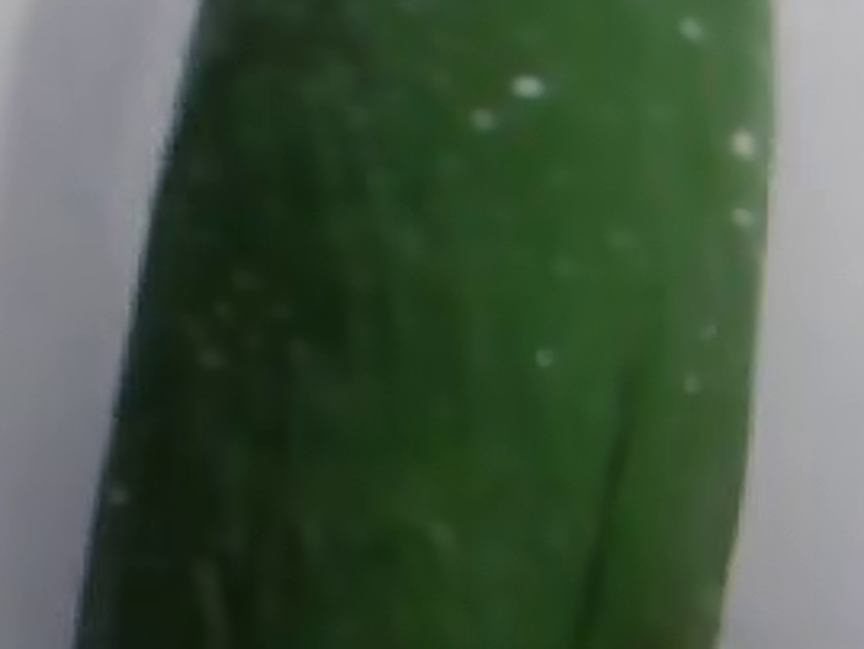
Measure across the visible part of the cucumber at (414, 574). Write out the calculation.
Actual size ≈ 4.0 cm
Edges: (98, 526), (714, 621)
Size in the image = √((714 - 98)² + (621 - 526)²) = 623 px
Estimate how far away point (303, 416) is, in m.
0.091
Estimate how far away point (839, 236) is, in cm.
13.9
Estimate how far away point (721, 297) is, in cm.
9.7
